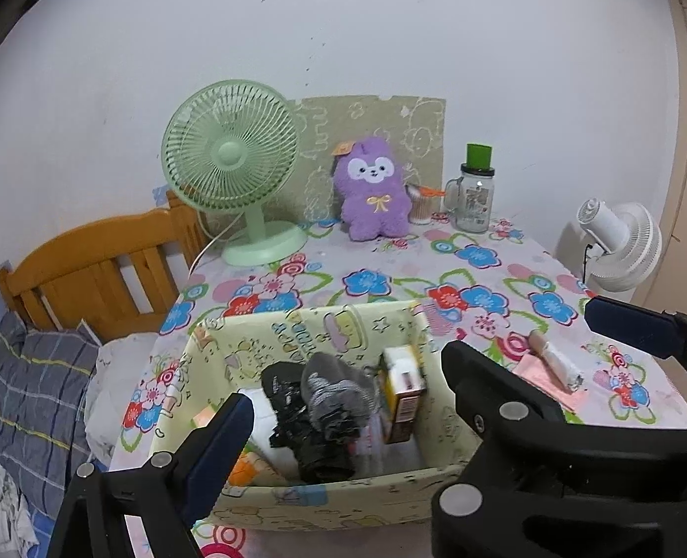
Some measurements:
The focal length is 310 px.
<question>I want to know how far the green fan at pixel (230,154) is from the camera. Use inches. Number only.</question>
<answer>15.4</answer>
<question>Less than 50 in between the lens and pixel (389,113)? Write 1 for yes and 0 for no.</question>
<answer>1</answer>
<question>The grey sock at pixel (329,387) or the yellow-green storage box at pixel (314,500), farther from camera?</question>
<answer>grey sock</answer>
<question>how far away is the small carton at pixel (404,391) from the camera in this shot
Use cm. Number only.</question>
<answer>19.4</answer>
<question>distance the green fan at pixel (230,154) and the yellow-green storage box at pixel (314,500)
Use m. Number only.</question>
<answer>0.422</answer>
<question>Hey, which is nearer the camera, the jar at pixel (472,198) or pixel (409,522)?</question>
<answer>pixel (409,522)</answer>
